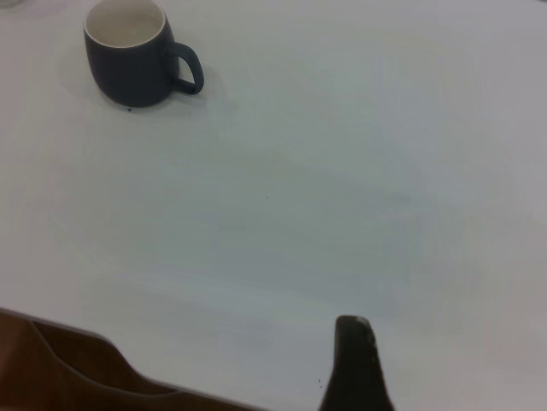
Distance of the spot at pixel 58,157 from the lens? approx. 0.540 m
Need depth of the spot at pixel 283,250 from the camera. approx. 0.500 m
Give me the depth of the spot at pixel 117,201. approx. 0.518 m
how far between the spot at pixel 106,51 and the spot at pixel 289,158 approx. 0.209 m
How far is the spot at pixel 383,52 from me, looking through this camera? approx. 0.631 m
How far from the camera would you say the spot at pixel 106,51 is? approx. 0.505 m
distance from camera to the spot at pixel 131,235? approx. 0.501 m
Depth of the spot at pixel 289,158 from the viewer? approx. 0.551 m
